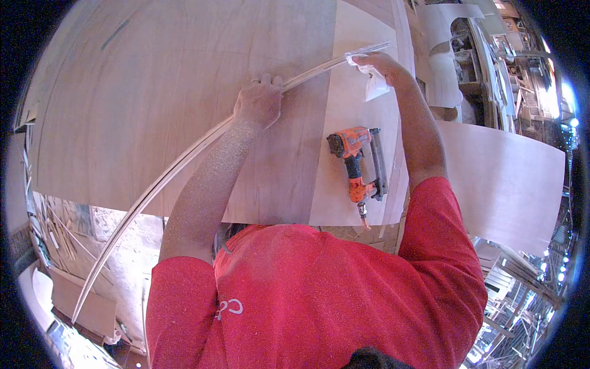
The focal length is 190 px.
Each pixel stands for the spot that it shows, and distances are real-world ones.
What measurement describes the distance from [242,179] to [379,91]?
1.342 ft

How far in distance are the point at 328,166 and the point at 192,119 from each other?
358 millimetres

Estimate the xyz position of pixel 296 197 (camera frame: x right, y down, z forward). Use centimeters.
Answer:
(0.3, 1.6, 48.0)

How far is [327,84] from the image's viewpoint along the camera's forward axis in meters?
0.44

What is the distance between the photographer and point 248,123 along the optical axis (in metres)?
0.32

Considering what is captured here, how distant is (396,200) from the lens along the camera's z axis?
60.0cm

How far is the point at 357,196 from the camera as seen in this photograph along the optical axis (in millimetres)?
486

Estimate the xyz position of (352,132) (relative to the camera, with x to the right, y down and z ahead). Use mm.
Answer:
(137, -143, 427)

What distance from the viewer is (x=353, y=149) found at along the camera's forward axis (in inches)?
17.10

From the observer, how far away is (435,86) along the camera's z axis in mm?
1439

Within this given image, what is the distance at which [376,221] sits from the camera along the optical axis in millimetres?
585

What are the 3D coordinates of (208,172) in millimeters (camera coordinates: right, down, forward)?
(-130, -29, 262)

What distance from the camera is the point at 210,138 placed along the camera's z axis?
1.141 feet

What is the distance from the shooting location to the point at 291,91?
0.42 m
